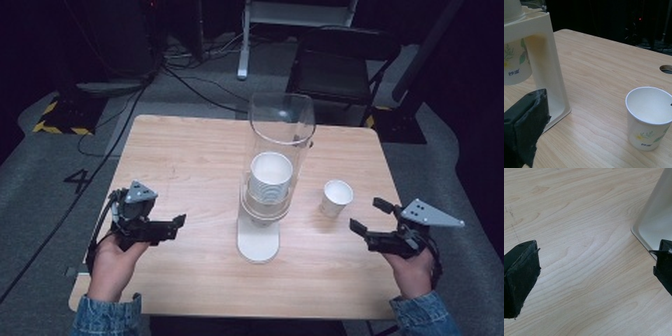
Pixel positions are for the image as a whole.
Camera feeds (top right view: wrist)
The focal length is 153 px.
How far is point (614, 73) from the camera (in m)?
0.426
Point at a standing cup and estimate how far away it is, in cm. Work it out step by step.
Pixel: (649, 117)
Edge pixels: (650, 87), (650, 151)
Size in the image = 151 - 87 = 64 px
True size ~ 9.9 cm
Distance = focal length * true size / size in the image = 153 * 9.9 / 64 = 23.7 cm
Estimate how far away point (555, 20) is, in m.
1.548
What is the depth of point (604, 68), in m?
0.448
